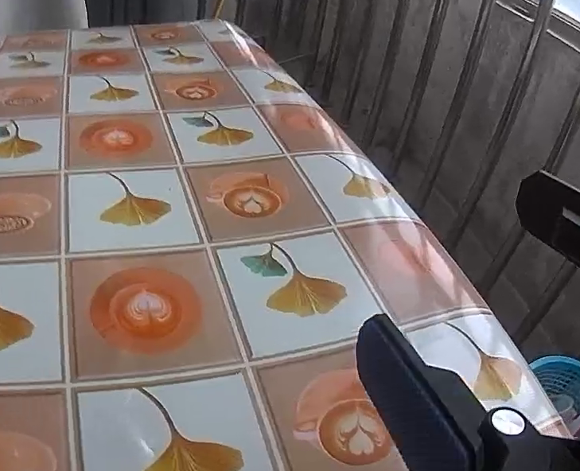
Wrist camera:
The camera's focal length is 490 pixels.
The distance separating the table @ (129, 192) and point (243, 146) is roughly 5in.
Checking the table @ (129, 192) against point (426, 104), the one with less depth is the table @ (129, 192).
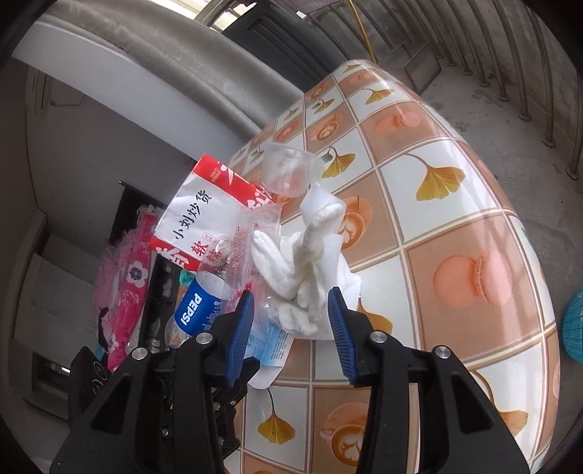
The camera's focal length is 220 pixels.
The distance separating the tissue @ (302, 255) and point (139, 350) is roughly 4in.
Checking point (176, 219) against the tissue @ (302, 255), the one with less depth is the tissue @ (302, 255).
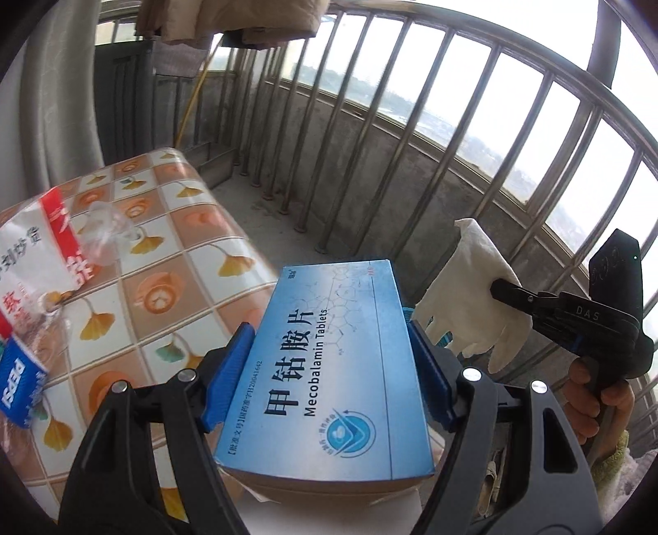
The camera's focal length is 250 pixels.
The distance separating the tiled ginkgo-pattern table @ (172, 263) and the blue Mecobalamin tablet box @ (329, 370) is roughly 11in.
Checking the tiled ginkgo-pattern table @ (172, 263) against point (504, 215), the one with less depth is the tiled ginkgo-pattern table @ (172, 263).
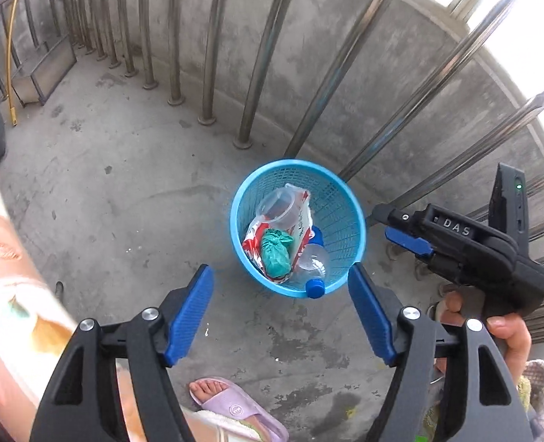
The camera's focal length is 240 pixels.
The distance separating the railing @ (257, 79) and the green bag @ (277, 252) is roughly 15in.
